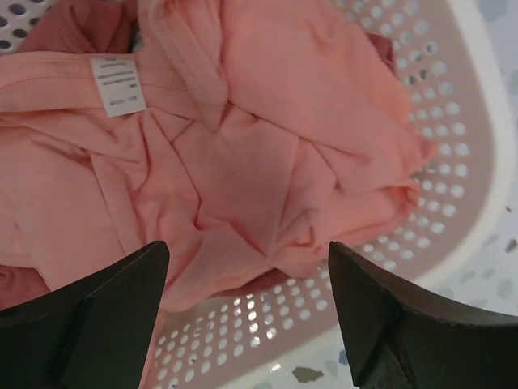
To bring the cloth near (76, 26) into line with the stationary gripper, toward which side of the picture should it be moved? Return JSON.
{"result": "right"}
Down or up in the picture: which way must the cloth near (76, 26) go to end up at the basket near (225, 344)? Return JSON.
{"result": "down"}
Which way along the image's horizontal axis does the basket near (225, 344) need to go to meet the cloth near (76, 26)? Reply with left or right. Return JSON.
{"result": "left"}
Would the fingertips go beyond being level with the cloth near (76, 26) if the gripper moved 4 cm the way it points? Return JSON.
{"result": false}
